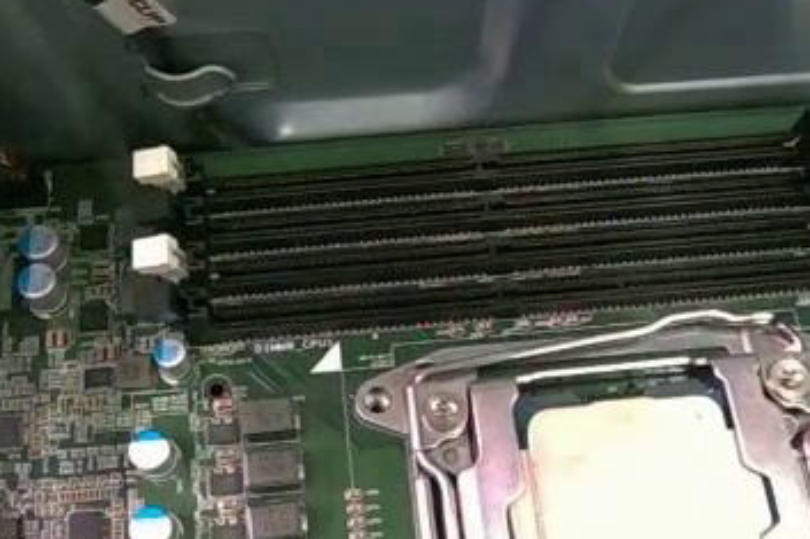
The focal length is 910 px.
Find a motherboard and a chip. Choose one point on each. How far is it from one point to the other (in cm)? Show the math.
Motherboard: at (184, 512), depth ≈ 17.7 cm
Chip: at (276, 521), depth ≈ 16.9 cm
Gap in the image plane ≈ 1.8 cm
Depth gap = 17.7 − 16.9 = 0.8 cm
Distance = √(gap in the image plane² + depth gap²) = √(1.8² + 0.8²) = 2.0 cm
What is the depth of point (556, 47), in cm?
18.7
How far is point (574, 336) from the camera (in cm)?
18.9
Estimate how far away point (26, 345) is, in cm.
18.9
